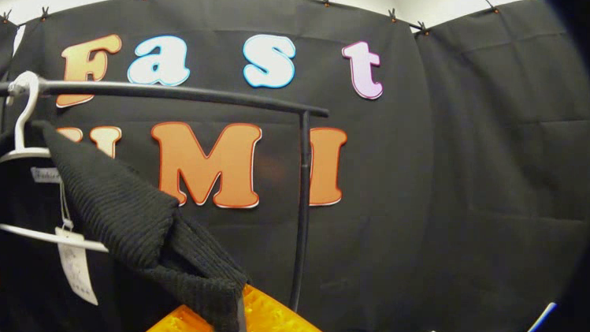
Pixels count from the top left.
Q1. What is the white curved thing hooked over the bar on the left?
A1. It's a clothes hanger.

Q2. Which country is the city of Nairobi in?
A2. Kenya

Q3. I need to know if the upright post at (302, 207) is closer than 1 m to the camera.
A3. yes

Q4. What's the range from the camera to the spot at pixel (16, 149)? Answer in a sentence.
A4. It's roughly 0.136 m from the lens.

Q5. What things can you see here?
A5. Clothes rack, white hanger, dark garment, paper tag, colourful letters, black curtain, shiny orange-yellow item

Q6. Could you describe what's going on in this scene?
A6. A clothes rack stands in front of a black fabric backdrop, with a dark ribbed garment on a white hanger at the left. Large colourful cut-out letters are fixed to the backdrop in two rows. Something shiny and orange-yellow shows at the bottom of the view.

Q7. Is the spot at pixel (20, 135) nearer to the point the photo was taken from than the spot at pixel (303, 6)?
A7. yes

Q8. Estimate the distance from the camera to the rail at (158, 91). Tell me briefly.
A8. Somewhere near 0.259 m.

